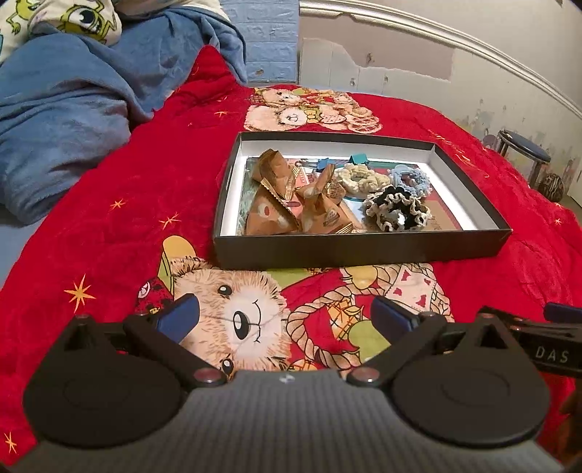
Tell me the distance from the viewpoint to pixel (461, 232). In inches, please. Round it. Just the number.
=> 9
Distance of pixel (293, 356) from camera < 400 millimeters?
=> Yes.
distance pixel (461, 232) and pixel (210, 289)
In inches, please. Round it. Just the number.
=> 9
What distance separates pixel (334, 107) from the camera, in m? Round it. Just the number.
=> 0.57
